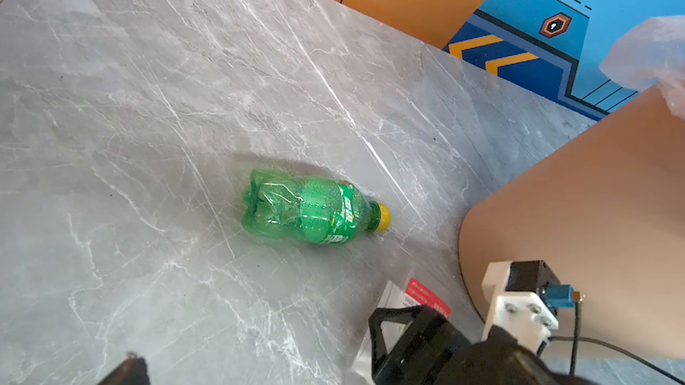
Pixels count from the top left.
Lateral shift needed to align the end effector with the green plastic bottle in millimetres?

6 mm to the left.

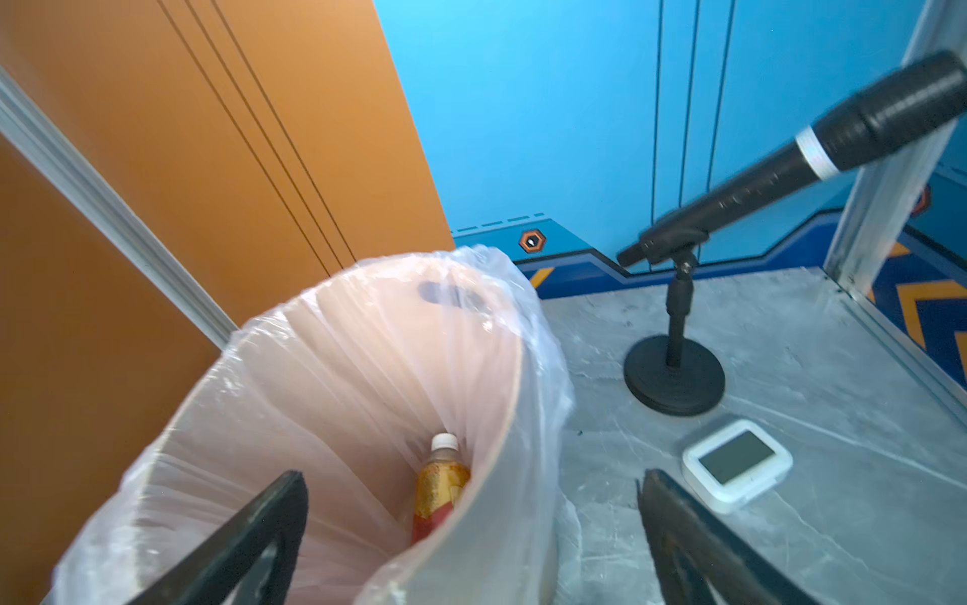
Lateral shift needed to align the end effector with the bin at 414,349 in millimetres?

51 mm to the left.

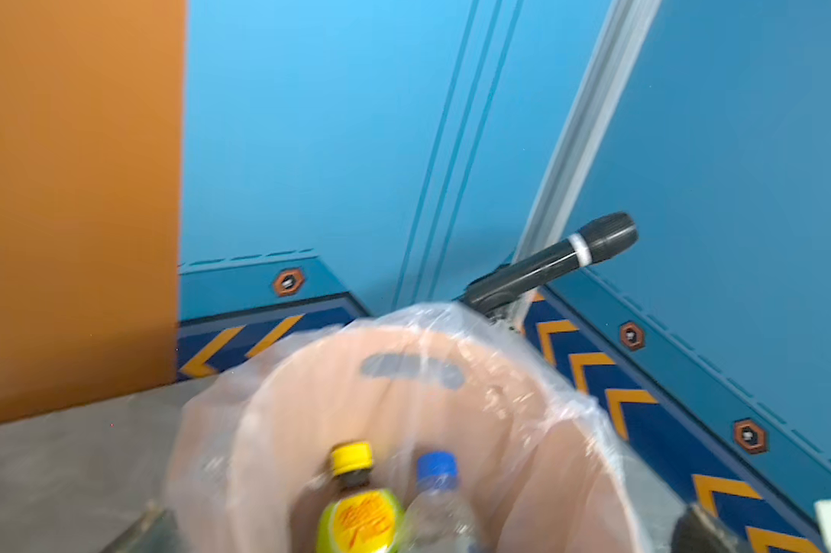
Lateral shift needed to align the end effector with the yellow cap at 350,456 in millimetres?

55 mm to the left.

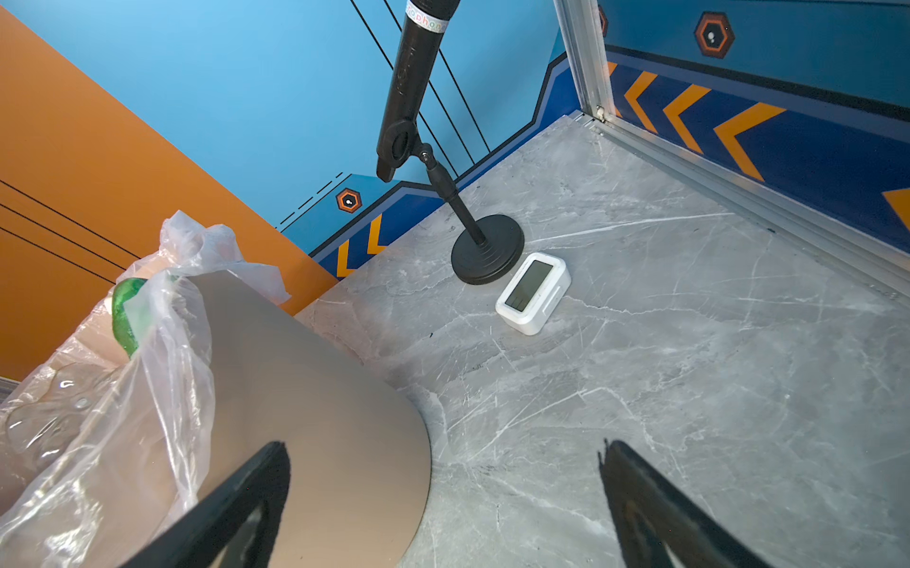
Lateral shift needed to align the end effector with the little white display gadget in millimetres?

116 mm to the right.

